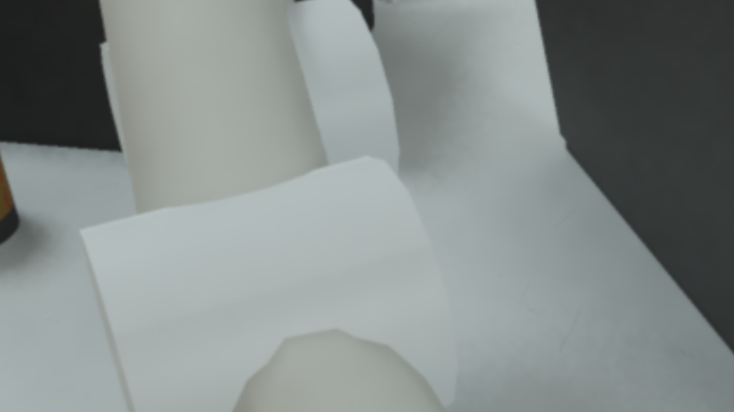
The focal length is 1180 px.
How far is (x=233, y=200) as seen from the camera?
1.107ft

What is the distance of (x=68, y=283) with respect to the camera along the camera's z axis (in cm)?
66.1

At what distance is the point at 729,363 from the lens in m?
0.571

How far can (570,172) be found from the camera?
0.720 metres

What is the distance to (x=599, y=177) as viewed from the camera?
691 millimetres

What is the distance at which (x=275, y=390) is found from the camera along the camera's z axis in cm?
30.8
